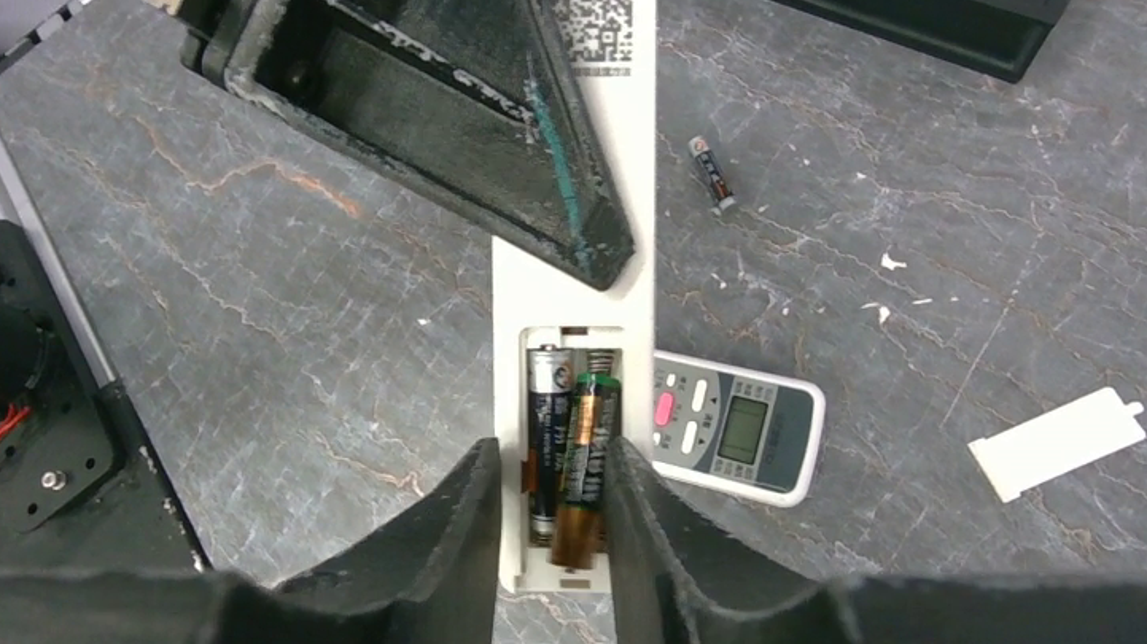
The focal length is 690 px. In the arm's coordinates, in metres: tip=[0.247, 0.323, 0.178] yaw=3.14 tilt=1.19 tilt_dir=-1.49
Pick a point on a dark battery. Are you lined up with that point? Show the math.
Dark battery: at (595, 418)
Spot straight below the gripper: (555, 451)
Gap right in the picture ≈ 0.009 m
Gap up in the picture ≈ 0.006 m
Picture right, in the arm's axes = (cos(yaw), sin(yaw)) = (cos(3.14), sin(3.14)) = (-1.000, 0.002)
Picture up, in the arm's axes = (-sin(yaw), cos(yaw)) = (-0.002, -1.000)
Move = gap right * picture right + gap up * picture up = 0.009 * (-1.000, 0.002) + 0.006 * (-0.002, -1.000) = (-0.009, -0.006) m
Goal = tip + move = (0.247, 0.323) + (-0.009, -0.006) = (0.238, 0.317) m
Distance to move = sqrt((-0.009)^2 + (-0.006)^2) = 0.011 m
Lined up (within 0.02 m)? 0.011 < 0.02, so yes
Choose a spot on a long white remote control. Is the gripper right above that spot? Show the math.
Long white remote control: at (735, 414)
Spot straight below the gripper: (555, 451)
Gap right in the picture ≈ 0.047 m
Gap up in the picture ≈ 0.040 m
Picture right, in the arm's axes = (cos(yaw), sin(yaw)) = (cos(3.14), sin(3.14)) = (-1.000, 0.002)
Picture up, in the arm's axes = (-sin(yaw), cos(yaw)) = (-0.002, -1.000)
Move = gap right * picture right + gap up * picture up = 0.047 * (-1.000, 0.002) + 0.040 * (-0.002, -1.000) = (-0.047, -0.040) m
Goal = tip + move = (0.247, 0.323) + (-0.047, -0.040) = (0.200, 0.283) m
Distance to move = sqrt((-0.047)^2 + (-0.040)^2) = 0.062 m
Lined up (within 0.02 m)? 0.062 >= 0.02, so no
